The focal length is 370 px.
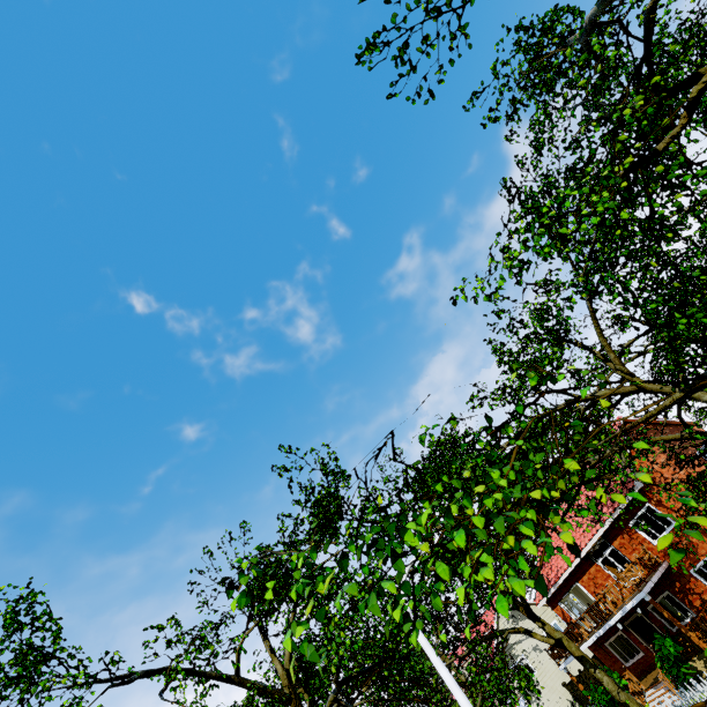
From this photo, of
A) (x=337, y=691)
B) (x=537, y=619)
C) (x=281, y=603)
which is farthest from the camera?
(x=537, y=619)

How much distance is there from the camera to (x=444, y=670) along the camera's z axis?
26.2ft

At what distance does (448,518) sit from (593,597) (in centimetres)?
2984

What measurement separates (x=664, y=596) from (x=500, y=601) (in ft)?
88.6

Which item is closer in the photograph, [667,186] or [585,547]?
[667,186]

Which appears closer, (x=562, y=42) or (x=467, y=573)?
(x=467, y=573)

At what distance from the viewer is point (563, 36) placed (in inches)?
396

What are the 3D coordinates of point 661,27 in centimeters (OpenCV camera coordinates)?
(947, -1001, 1149)

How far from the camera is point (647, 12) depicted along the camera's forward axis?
5.60 metres

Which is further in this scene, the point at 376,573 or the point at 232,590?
the point at 376,573

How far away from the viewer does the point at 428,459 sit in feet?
63.4

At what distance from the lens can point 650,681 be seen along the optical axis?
2038 cm

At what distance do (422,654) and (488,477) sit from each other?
1086cm

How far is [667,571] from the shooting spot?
19.9 metres

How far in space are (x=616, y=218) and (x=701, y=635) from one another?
22641 mm

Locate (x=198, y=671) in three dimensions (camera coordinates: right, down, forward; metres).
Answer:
(-5.08, 10.45, 11.99)

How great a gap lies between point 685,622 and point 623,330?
2236cm

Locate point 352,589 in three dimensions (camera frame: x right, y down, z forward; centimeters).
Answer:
(0, 142, 220)

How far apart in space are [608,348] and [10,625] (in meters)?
19.2

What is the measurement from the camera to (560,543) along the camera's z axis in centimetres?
2638

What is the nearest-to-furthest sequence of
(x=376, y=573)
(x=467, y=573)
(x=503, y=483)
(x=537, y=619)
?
(x=503, y=483), (x=467, y=573), (x=376, y=573), (x=537, y=619)

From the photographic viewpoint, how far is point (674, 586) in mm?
19746

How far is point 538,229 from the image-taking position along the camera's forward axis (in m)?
5.71
